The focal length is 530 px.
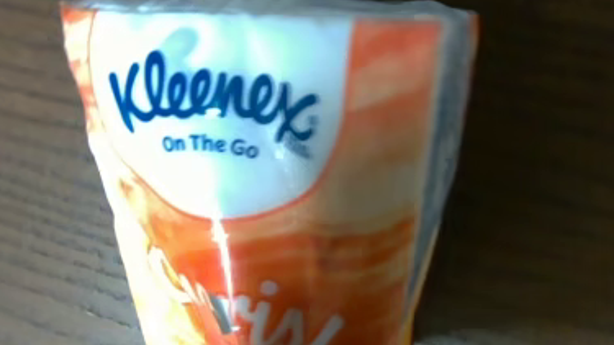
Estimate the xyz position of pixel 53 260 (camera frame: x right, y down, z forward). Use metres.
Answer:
(-0.057, 0.020, 0.117)

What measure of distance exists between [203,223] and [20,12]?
0.06 metres

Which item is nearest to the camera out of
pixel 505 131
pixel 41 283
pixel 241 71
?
pixel 241 71

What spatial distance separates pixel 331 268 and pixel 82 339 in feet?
0.26

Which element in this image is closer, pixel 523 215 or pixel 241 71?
pixel 241 71

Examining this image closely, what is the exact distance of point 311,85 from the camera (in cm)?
6.7

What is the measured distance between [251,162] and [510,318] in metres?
0.06

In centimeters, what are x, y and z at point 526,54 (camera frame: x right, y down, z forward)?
(3.5, -1.9, 8.6)

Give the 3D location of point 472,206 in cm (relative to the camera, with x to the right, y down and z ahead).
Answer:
(2.9, 0.6, 9.3)

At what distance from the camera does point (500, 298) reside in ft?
0.32

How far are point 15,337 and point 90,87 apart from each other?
0.267 feet

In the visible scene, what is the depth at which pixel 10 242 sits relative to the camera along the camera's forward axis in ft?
0.39

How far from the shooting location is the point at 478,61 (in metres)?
0.09

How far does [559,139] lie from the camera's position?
0.287 ft

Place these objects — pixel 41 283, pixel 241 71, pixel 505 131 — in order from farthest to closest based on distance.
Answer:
pixel 41 283, pixel 505 131, pixel 241 71

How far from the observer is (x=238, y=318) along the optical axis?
0.247 ft

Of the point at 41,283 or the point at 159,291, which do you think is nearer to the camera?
the point at 159,291

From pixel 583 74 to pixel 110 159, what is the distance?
0.243 ft

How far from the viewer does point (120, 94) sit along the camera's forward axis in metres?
0.07

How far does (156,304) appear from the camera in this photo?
86 mm

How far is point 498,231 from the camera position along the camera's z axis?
3.66 inches

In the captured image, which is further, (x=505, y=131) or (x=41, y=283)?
(x=41, y=283)

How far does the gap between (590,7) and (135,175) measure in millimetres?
73
